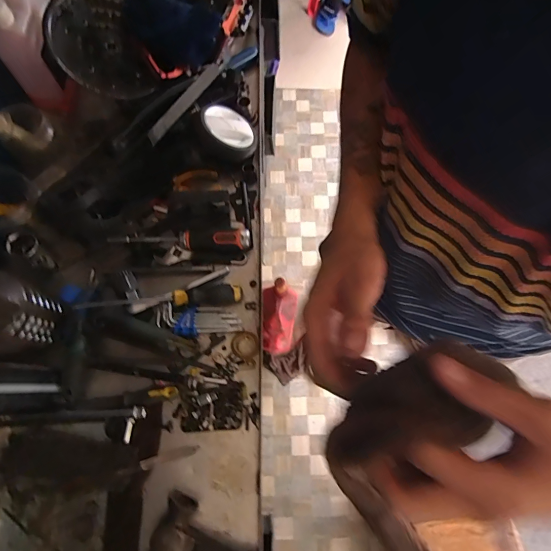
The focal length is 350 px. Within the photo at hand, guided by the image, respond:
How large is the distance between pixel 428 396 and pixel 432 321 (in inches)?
11.35

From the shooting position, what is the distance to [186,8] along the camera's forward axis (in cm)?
56.3

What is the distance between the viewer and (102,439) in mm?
497

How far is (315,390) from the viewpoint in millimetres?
1372

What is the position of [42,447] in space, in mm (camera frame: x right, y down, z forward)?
(-317, 235, 476)

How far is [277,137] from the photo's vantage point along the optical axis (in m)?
1.713

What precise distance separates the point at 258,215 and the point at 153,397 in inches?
13.05

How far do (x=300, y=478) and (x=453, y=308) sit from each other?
1140 millimetres

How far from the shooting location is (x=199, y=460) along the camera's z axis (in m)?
0.498

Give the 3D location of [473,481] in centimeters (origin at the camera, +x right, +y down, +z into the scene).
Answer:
(11.4, 11.8, 20.1)

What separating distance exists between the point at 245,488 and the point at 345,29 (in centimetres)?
224.4

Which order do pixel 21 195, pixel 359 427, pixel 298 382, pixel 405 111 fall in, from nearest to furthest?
1. pixel 359 427
2. pixel 405 111
3. pixel 21 195
4. pixel 298 382

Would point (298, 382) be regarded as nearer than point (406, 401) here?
No

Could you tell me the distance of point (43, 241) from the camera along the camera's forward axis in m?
0.557

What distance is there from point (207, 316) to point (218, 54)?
420 millimetres

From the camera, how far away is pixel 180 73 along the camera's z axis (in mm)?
580

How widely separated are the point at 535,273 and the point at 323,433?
123.3 cm

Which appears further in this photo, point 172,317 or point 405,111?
point 172,317

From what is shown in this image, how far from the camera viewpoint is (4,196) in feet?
1.766

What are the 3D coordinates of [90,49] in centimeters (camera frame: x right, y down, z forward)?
(-29.1, -35.5, 54.9)

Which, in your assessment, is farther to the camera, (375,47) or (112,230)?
(112,230)

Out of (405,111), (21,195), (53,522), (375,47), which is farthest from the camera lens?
(21,195)

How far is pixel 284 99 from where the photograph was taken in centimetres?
179.0
